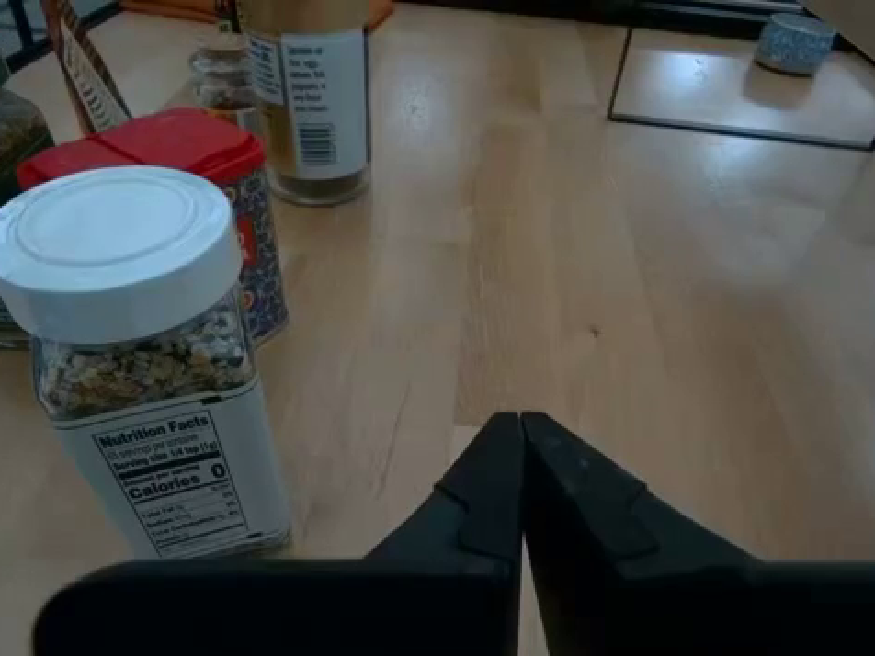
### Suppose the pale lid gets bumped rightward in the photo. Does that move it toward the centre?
yes

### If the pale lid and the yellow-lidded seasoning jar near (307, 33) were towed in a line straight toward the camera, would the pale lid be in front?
yes

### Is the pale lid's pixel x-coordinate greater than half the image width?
no

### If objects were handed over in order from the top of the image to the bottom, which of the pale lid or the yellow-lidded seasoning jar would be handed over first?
the yellow-lidded seasoning jar

